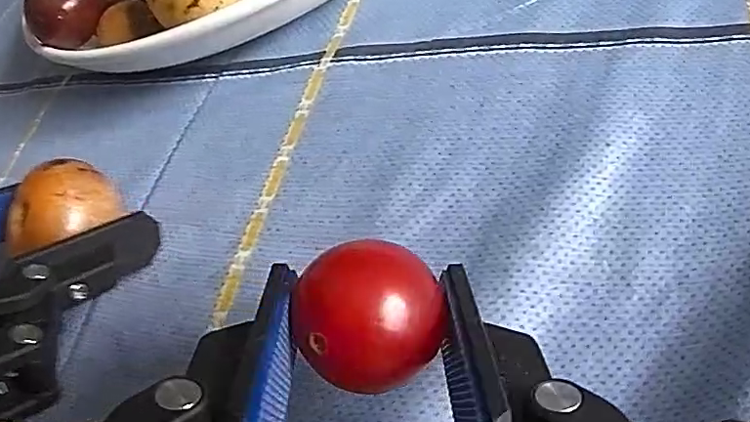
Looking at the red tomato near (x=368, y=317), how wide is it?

2.8 cm

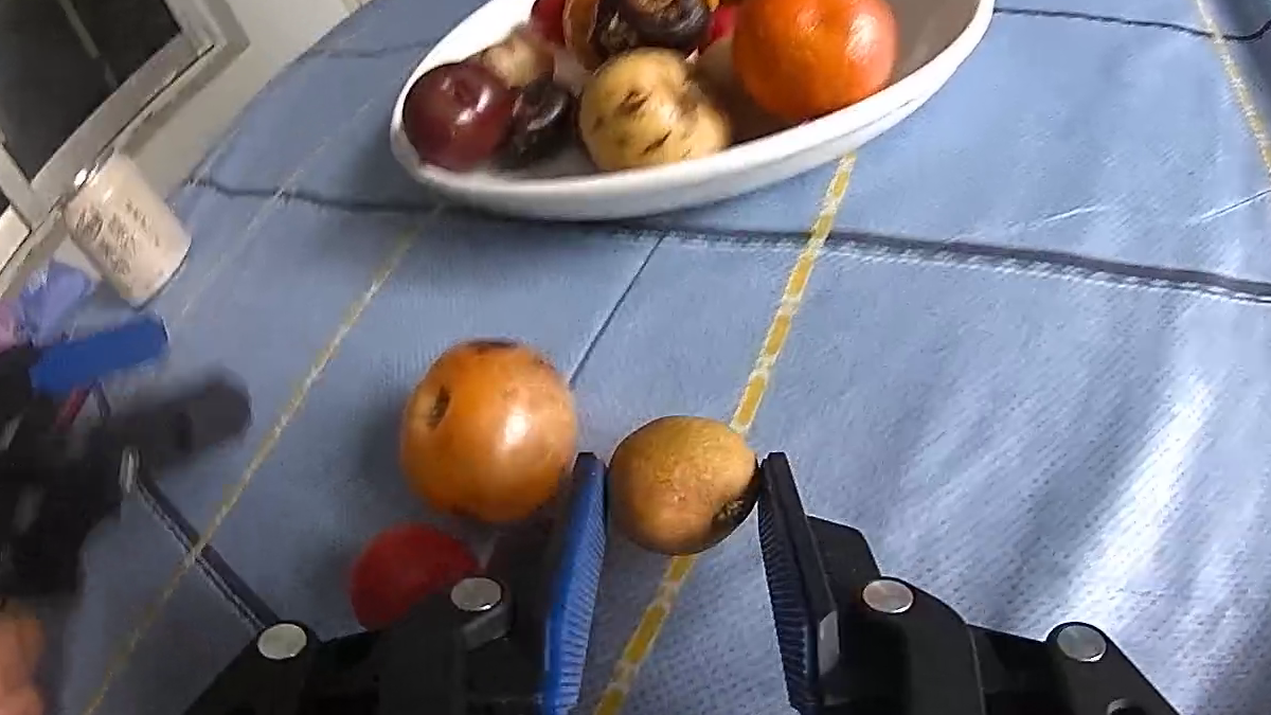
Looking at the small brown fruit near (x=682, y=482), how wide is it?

2.6 cm

